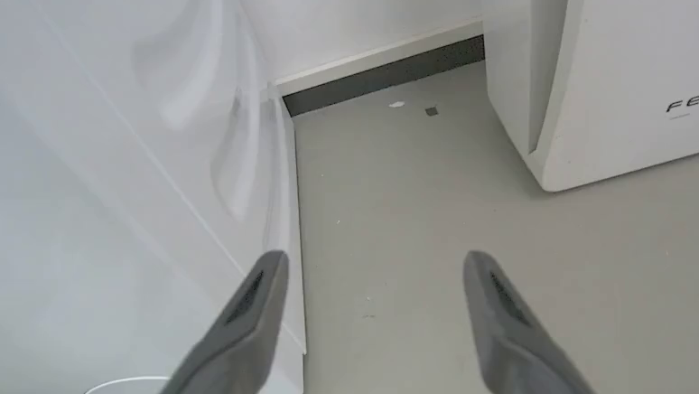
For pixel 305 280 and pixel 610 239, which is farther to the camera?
pixel 305 280

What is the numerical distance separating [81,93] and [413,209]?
420mm

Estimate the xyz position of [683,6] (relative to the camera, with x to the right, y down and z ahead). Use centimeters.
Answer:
(26.6, -15.2, 35.1)

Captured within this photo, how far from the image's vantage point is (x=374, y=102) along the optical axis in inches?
30.61

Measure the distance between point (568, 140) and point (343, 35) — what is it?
1.320 ft

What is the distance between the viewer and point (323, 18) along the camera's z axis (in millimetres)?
696

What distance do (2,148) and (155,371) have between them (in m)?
0.211

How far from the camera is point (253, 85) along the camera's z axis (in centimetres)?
58.8

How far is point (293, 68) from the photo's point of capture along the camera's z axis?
75.3 cm

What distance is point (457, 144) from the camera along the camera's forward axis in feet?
2.087

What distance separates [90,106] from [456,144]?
1.644ft

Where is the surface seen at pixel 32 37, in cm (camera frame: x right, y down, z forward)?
(-13.3, -6.7, 19.4)

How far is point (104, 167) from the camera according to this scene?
219 mm

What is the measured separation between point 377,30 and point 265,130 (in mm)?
270

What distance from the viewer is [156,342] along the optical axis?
307mm

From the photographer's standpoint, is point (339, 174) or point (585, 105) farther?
point (339, 174)

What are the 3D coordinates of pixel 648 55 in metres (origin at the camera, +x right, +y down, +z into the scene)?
(0.259, -0.122, 0.381)

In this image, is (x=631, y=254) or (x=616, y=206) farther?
(x=616, y=206)

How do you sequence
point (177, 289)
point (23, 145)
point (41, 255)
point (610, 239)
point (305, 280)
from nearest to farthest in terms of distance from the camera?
point (23, 145) < point (41, 255) < point (177, 289) < point (610, 239) < point (305, 280)

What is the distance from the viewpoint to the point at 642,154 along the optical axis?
1.556ft

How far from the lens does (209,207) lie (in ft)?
1.059

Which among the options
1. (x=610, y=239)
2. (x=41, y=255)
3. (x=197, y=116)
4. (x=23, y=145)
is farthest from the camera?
(x=610, y=239)

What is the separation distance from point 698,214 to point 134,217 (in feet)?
1.720
